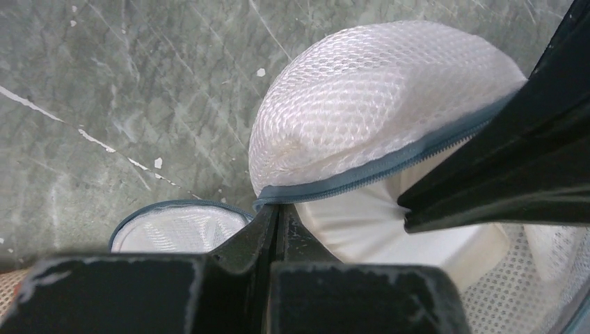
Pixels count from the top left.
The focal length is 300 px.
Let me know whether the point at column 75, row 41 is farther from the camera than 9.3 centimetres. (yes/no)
Yes
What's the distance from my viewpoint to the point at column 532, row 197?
About 7.1 centimetres
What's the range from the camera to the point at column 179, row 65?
About 24.0 centimetres
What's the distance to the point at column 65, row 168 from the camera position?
About 23.0 centimetres
